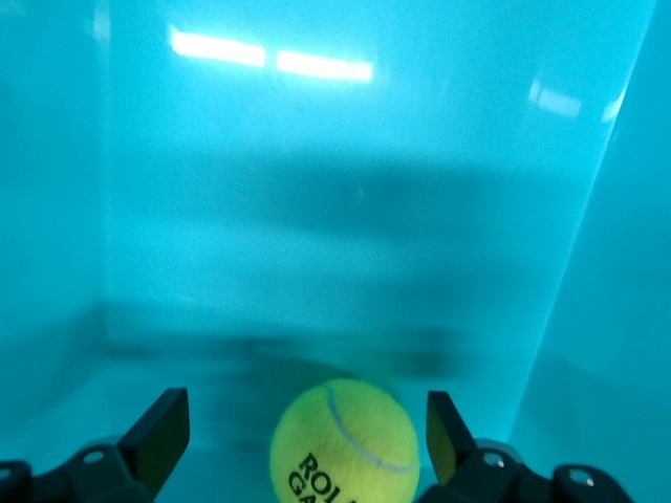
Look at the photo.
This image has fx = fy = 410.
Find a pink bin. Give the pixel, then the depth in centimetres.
not in the image
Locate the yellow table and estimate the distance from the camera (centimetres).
no yellow table visible
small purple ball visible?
no
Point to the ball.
(x=347, y=445)
